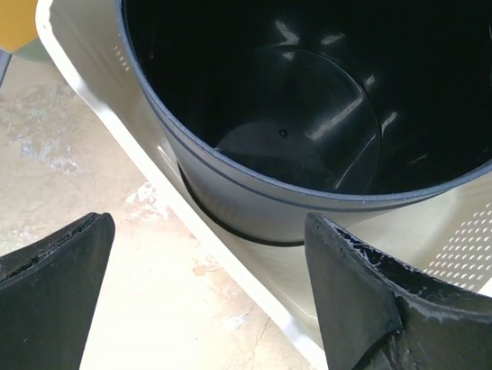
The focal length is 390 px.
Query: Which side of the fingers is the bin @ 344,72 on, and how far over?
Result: right by 0.139 m
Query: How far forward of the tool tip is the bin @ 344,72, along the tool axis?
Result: around 0.275 m
